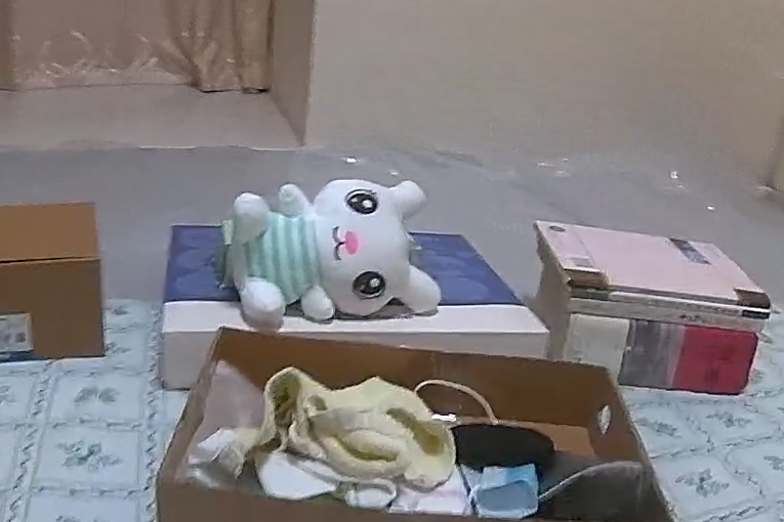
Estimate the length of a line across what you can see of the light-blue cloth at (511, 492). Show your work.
Actual span ≈ 4.6 cm
Opposite edges: (471, 497), (539, 490)
Span in pixels = sqrt((539 - 471)^2 + (497 - 490)^2) = 68 px
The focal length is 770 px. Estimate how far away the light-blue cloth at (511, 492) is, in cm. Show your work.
Distance = focal length * actual span / span in pixels = 770 * 4.6 / 68 = 52.1 cm
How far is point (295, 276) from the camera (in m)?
0.659
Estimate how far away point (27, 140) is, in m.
1.473
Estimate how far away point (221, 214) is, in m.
1.058
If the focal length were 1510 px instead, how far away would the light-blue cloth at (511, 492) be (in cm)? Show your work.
Distance = focal length * actual span / span in pixels = 1510 * 4.6 / 68 = 102.1 cm
